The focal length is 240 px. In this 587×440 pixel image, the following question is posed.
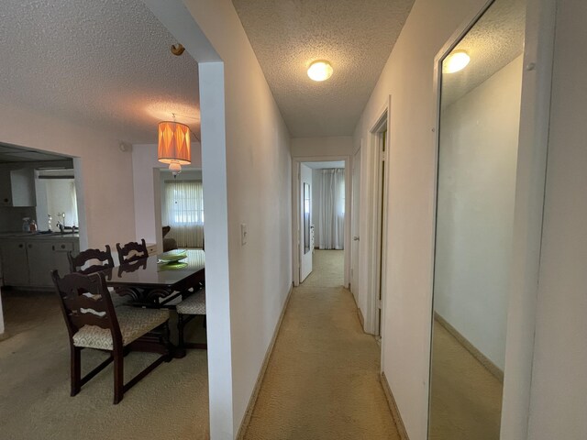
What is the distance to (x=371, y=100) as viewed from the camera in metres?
2.40

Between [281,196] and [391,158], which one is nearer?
[391,158]

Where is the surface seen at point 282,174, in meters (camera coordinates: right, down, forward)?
(-0.14, -0.58, 3.13)

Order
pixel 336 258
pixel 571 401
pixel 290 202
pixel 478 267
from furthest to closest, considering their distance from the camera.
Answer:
pixel 336 258 → pixel 290 202 → pixel 478 267 → pixel 571 401

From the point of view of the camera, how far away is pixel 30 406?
165 centimetres

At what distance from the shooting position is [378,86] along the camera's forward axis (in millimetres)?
2096

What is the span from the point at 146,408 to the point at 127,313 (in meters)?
0.73

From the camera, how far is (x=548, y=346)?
0.54m

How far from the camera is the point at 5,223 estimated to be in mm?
4340

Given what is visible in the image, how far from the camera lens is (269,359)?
210 centimetres

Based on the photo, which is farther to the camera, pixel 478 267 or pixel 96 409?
pixel 96 409

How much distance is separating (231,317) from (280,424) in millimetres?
819

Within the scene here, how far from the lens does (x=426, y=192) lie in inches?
44.1

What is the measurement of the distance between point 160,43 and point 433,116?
1.74 meters

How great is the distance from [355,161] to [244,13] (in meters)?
2.49

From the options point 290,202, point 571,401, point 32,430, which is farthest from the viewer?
point 290,202

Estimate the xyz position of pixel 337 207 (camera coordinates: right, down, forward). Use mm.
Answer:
(1255, -357, 7039)

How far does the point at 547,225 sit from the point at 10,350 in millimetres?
3834

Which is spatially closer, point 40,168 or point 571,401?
point 571,401

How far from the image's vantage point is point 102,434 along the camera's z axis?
1447mm

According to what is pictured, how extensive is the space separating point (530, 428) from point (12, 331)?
419 cm

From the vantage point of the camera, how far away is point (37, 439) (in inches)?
55.9

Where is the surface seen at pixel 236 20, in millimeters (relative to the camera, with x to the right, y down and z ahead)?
(-319, -1111, 1360)
